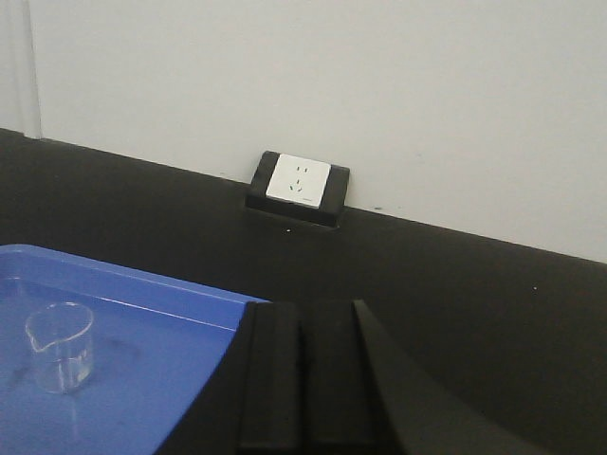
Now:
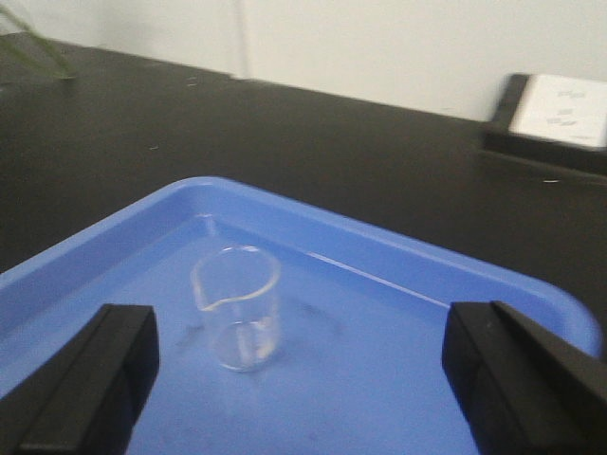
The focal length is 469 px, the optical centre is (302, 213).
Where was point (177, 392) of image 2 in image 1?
[14, 416]
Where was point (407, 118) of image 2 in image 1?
[191, 180]
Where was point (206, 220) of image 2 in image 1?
[17, 281]
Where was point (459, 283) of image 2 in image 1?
[220, 310]
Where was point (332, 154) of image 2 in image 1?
[128, 214]
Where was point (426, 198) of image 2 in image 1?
[203, 248]
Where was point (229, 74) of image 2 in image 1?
[21, 133]
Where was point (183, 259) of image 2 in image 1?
[0, 317]
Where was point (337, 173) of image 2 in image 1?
[133, 232]
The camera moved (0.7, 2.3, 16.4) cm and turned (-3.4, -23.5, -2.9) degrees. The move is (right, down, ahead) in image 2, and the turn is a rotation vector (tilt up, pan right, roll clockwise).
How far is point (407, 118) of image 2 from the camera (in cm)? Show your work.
Same point in image 1: (191, 180)
Lens distortion: small
With the camera's turn undone = (191, 180) rotated by (3.4, 23.5, 2.9) degrees = (389, 151)
Parallax in y = 151 − 118 = 33 px
Pixels from centre = 151 − 213 = -62 px
Depth = (focal length × move down − pixels from centre × move ahead) / parallax = (469 × 2.3 − (-62) × 16.4) / 33 = (1078.7 − (-1016.8)) / 33 = 2095.5 / 33 = 63.5 cm
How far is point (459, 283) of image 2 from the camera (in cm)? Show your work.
Same point in image 1: (220, 310)
Lens distortion: small
With the camera's turn undone = (220, 310) rotated by (3.4, 23.5, 2.9) degrees = (411, 283)
Parallax in x = 411 − 459 = -48 px
Pixels from centre = 411 − 302 = 109 px
Depth = (focal length × move right − pixels from centre × move ahead) / parallax = (469 × 0.7 − 109 × 16.4) / (-48) = (328.3 − 1787.6) / (-48) = -1459.3 / (-48) = 30.4 cm
